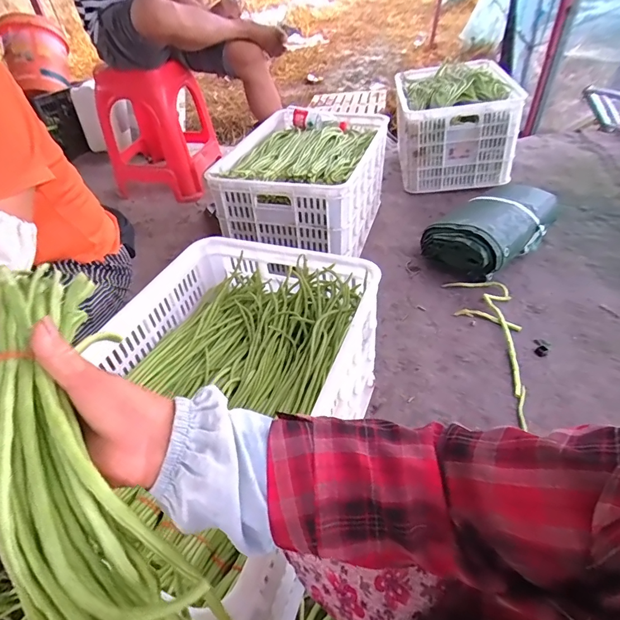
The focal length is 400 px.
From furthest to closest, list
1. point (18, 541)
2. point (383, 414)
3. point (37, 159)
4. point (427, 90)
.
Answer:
point (427, 90)
point (383, 414)
point (37, 159)
point (18, 541)

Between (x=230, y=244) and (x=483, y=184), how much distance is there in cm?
114.5

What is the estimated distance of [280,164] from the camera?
1157 millimetres

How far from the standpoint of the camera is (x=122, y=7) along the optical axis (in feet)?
3.69

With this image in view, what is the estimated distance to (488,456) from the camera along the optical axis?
0.26 metres

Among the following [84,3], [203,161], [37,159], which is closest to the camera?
[37,159]

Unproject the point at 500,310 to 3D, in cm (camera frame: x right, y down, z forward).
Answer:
(51.7, 0.1, 109.6)

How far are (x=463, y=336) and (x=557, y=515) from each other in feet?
2.80

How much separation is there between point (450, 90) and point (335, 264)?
1111 mm

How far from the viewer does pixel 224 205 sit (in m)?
1.14

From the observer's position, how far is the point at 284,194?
105.8 centimetres

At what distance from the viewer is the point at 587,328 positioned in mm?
1046

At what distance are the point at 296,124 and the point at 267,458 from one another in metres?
1.37

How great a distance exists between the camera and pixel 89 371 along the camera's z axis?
11.06 inches

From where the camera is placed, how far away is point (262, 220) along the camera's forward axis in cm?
113.6

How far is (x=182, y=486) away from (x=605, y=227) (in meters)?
1.59

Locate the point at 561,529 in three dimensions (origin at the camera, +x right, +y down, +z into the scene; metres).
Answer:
(0.136, 0.119, 0.219)

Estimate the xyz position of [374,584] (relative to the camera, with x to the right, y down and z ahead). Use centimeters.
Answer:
(5.3, 22.4, 32.9)

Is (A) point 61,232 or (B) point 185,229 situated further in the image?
(B) point 185,229

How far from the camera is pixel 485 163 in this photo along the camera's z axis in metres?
1.50

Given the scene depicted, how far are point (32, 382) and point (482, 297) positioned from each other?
1096 mm

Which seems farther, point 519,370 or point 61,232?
point 519,370

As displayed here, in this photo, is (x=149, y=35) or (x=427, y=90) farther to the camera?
(x=427, y=90)
